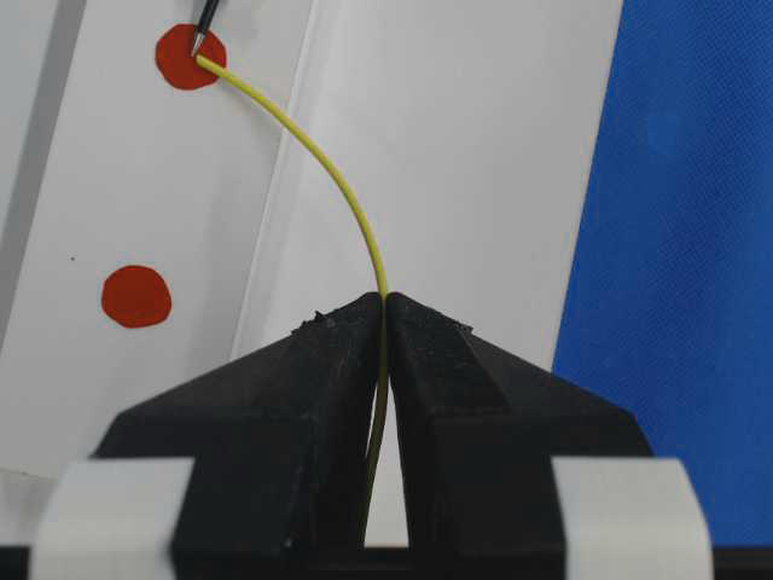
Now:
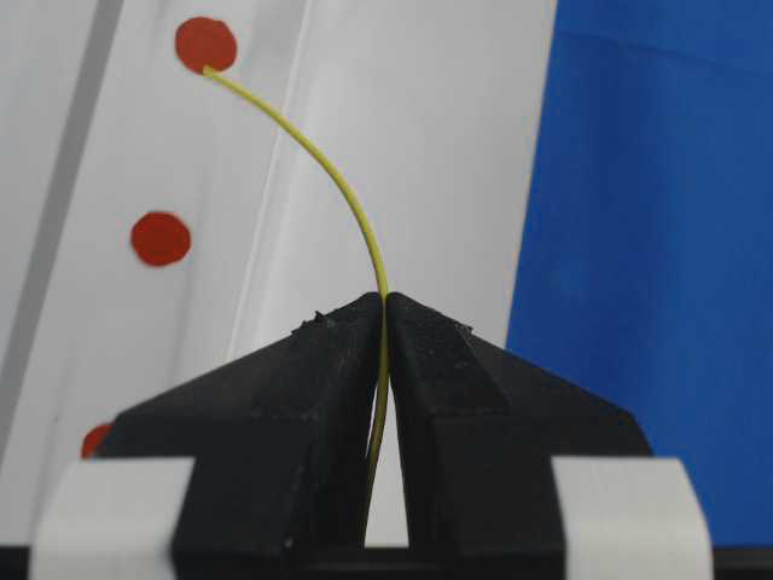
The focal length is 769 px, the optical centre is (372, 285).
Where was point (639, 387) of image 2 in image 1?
[725, 255]
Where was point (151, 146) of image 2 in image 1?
out of view
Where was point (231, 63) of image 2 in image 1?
out of view
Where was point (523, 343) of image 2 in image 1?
[597, 202]
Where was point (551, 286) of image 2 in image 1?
[630, 139]
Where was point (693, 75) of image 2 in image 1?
out of view
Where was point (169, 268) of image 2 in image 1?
[200, 92]
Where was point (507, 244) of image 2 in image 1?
[584, 87]
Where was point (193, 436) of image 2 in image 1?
on the gripper
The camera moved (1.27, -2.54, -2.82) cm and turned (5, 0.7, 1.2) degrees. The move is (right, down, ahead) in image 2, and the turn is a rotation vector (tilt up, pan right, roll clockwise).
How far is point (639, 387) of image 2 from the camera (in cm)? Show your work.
Match in image 1: (725, 255)
Lens distortion: small
With the camera's turn undone = (725, 255) rotated by (-5, -0.7, -1.2) degrees = (714, 315)
Disparity in x = 714 − 639 = 75 px
Pixels from centre = 714 − 372 = 342 px
Depth = (focal length × move right − pixels from centre × move ahead) / disparity = (769 × 1.27 − 342 × (-2.82)) / 75 = (976.63 − (-964.44)) / 75 = 1941.07 / 75 = 25.9 cm
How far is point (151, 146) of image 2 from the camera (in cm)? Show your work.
Match in image 1: out of view, so can't triangulate
Depth by eye ≈ 22.4 cm
